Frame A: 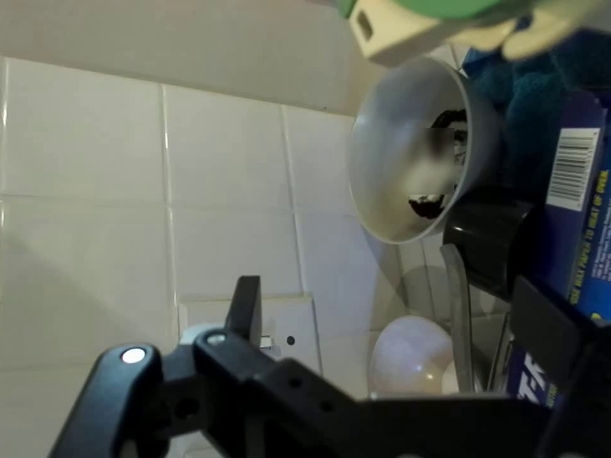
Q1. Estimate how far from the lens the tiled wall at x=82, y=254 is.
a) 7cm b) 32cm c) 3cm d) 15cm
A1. b

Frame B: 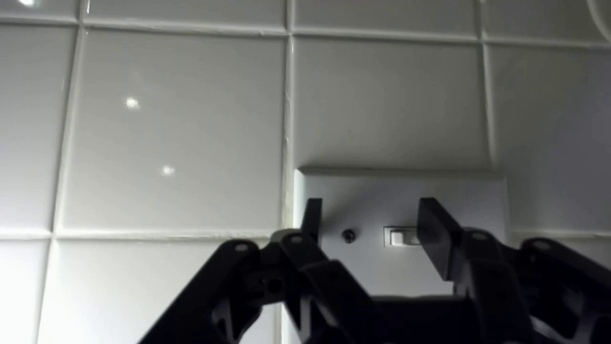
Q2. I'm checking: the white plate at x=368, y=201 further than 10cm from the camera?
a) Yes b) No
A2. a

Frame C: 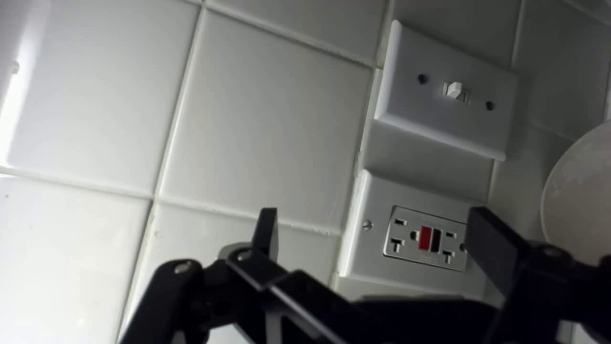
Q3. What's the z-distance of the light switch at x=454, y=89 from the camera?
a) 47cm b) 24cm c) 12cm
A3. b

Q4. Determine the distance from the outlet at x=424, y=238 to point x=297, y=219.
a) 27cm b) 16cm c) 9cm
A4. c

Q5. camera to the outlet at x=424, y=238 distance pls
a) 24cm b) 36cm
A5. a

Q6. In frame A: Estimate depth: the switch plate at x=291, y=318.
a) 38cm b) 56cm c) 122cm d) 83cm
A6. a

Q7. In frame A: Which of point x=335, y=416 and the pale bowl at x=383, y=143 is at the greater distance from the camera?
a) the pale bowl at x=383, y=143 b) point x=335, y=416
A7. a

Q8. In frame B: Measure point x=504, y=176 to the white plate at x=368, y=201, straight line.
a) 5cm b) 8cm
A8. b

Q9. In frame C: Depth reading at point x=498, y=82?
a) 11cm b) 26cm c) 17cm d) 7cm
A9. b

